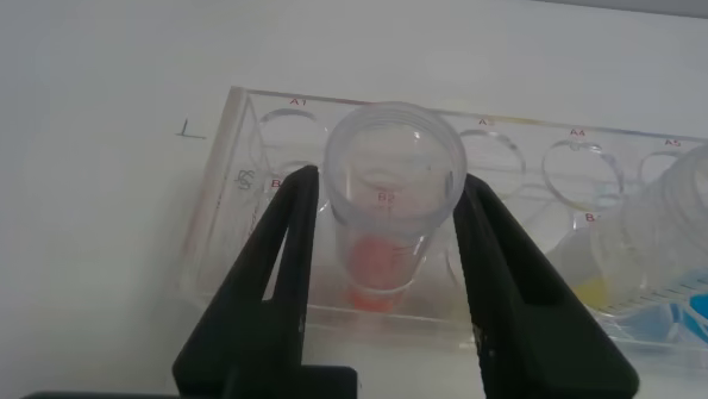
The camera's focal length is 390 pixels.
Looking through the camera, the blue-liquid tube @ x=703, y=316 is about 16 cm away.
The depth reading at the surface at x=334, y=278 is 19 cm.
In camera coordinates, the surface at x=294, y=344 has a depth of 8 cm.
